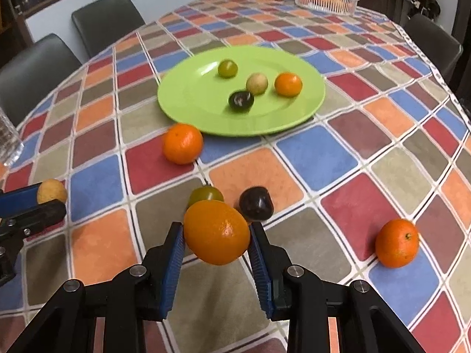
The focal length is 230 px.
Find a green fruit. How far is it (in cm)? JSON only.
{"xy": [207, 193], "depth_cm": 17.8}
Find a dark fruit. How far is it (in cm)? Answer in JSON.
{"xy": [256, 206], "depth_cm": 16.8}
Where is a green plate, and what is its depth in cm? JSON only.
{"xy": [193, 94], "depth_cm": 29.6}
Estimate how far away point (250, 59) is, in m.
0.337
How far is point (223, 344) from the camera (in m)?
0.124
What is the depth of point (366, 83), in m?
0.296
